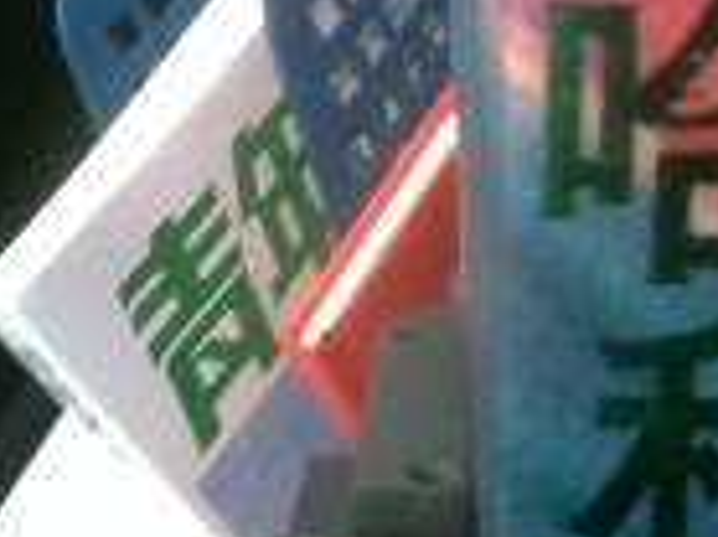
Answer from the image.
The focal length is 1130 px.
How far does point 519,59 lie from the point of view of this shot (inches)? Around 2.2 inches.
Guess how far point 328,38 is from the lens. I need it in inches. Around 12.6 inches.
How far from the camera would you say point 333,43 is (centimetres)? Around 32.3 centimetres.
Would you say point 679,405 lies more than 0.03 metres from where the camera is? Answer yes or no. Yes.
